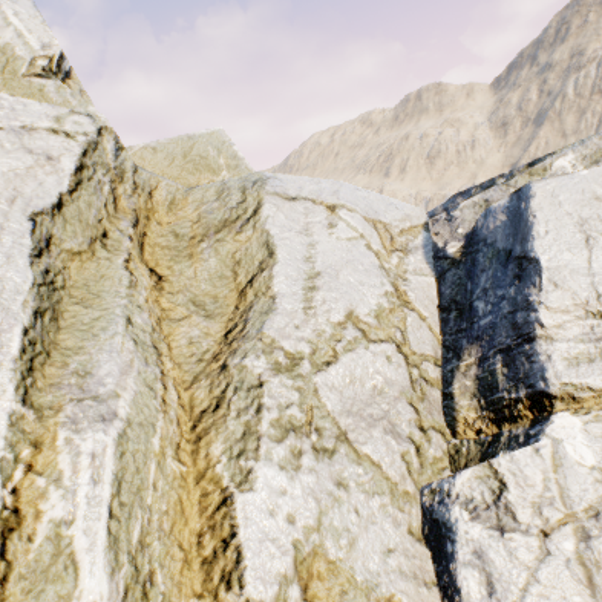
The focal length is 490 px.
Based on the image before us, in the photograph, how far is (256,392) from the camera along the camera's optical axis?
16.1ft

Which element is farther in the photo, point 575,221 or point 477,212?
point 477,212

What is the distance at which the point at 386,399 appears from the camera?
5.76 meters

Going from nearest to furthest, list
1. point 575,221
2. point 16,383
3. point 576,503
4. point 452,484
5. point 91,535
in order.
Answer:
point 91,535, point 16,383, point 576,503, point 452,484, point 575,221

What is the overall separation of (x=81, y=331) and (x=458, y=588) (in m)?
4.09

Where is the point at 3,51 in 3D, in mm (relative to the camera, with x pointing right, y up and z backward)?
(-3847, 3270, -6584)

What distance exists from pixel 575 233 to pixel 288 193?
3944 millimetres

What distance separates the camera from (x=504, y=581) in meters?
4.03

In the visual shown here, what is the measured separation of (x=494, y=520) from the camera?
4357mm

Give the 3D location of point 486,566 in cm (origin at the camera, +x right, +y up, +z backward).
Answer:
(160, -226, -415)

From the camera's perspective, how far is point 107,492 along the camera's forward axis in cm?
360

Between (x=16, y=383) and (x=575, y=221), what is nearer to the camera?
(x=16, y=383)

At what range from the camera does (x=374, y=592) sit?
4.19 m

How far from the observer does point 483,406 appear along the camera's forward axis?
5.69 metres

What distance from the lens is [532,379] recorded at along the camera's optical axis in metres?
4.97

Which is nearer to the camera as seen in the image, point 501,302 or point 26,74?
point 501,302

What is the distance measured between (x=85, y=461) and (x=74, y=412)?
0.51 metres

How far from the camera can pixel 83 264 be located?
5.54 m

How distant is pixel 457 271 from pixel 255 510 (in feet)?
16.0

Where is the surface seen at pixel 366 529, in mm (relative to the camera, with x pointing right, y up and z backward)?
(624, -2095, -4550)

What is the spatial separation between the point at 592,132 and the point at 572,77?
1550cm

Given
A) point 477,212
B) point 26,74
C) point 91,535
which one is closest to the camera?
point 91,535

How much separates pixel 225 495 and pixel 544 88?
8808cm
